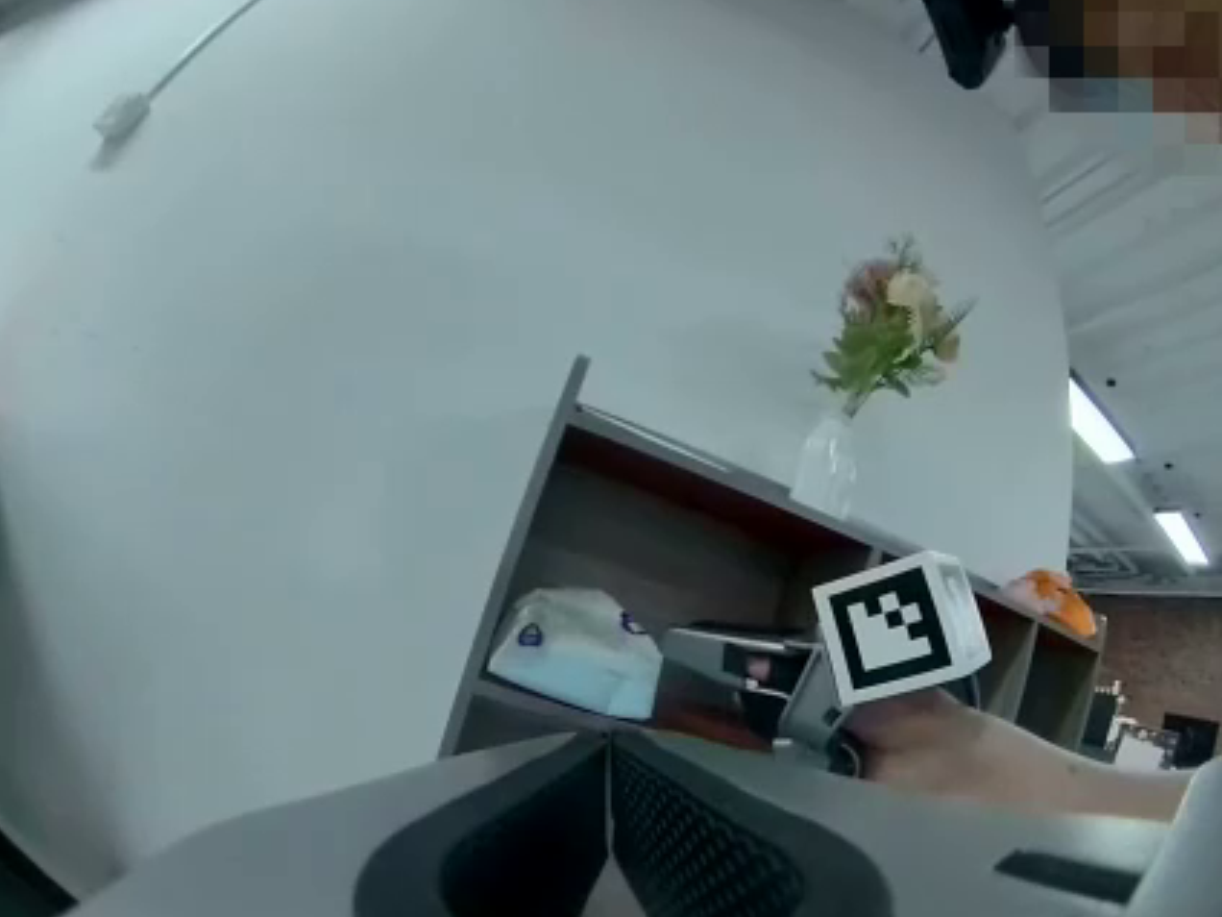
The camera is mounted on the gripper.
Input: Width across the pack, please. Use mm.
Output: 89 millimetres
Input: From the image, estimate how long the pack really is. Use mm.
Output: 126 millimetres
